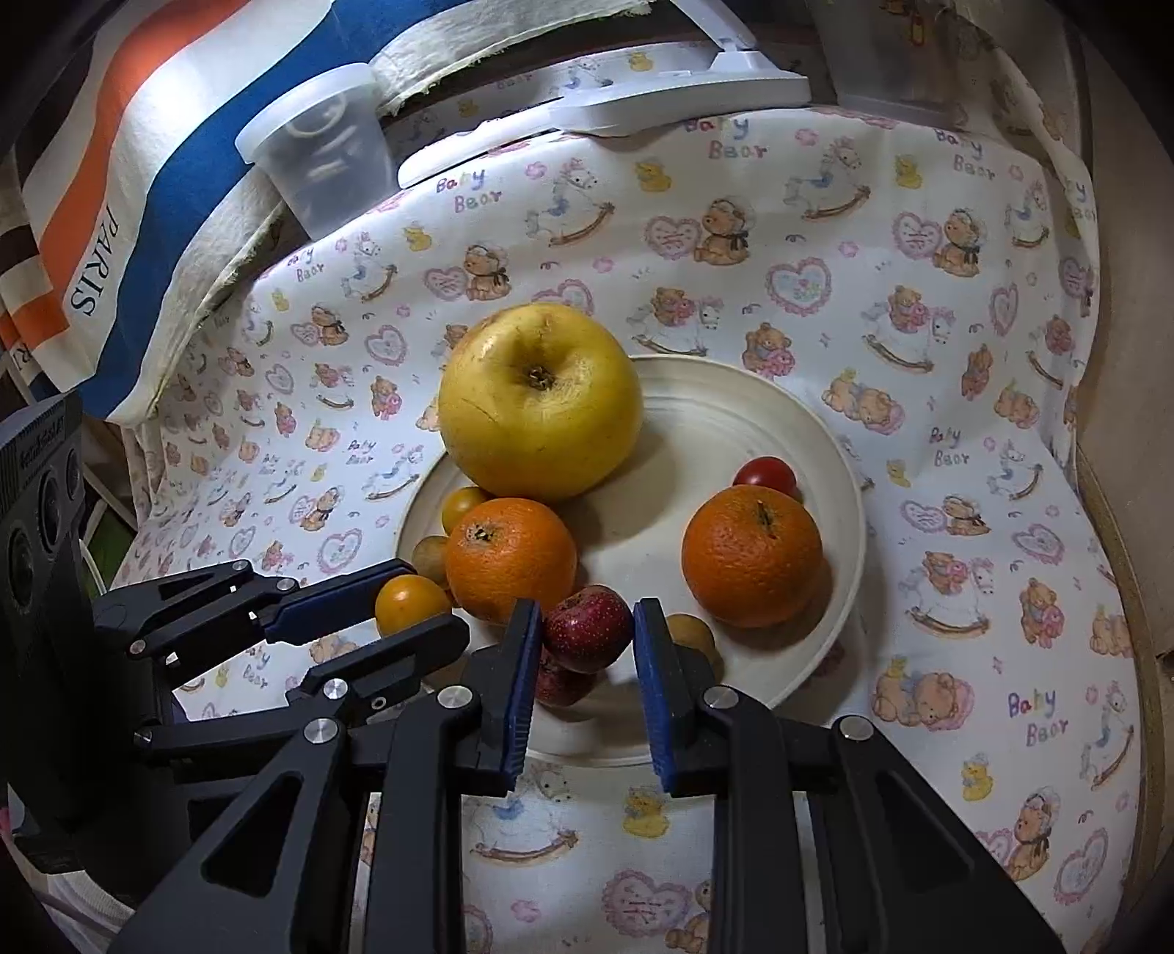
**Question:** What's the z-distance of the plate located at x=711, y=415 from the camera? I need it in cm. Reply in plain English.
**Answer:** Measured from the camera, the plate located at x=711, y=415 is 21.5 cm away.

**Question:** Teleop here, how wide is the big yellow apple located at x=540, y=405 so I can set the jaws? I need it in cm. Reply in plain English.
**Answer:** Side to side, the width of the big yellow apple located at x=540, y=405 is about 8.0 cm.

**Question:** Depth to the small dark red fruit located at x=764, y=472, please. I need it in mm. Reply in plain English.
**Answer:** The camera is separated from the small dark red fruit located at x=764, y=472 by 170 mm.

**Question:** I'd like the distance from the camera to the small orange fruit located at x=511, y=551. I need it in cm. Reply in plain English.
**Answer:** In camera coordinates, the small orange fruit located at x=511, y=551 has a depth of 15.2 cm.

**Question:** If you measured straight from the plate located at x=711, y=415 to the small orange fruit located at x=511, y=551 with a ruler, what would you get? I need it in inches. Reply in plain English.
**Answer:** Measured in 3D, the distance from the plate located at x=711, y=415 to the small orange fruit located at x=511, y=551 is 4.8 in.

